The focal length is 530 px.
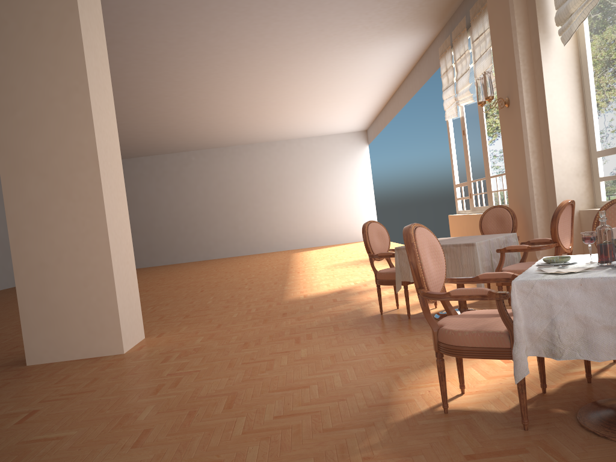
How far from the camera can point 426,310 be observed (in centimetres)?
259

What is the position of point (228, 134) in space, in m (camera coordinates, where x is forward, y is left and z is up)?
(16.88, 2.52, 3.26)

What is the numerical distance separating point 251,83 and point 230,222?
8.80m

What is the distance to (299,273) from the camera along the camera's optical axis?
10.4 m

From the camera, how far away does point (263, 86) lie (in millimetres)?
11602

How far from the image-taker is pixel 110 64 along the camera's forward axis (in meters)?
8.93

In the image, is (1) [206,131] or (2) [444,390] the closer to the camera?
(2) [444,390]

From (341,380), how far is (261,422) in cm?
71

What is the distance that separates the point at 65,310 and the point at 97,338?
39cm

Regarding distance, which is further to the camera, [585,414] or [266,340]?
[266,340]

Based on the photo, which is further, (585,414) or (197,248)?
(197,248)

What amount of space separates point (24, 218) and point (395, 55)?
307 inches

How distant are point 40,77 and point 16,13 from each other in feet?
1.96

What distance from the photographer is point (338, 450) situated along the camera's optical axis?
2.32 meters

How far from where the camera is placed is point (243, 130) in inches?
648

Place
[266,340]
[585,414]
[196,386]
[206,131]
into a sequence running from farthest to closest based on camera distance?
[206,131]
[266,340]
[196,386]
[585,414]

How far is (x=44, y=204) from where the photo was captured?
482 centimetres

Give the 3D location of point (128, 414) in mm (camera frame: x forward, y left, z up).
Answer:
(3143, 1058, -1045)

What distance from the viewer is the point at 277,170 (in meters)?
19.4

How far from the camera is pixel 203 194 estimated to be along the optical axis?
19.4 meters

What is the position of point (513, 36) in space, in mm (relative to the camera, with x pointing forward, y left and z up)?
(5107, -1967, 1925)

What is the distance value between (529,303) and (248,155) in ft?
58.7

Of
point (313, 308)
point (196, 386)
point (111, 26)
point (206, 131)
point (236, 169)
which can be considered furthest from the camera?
point (236, 169)
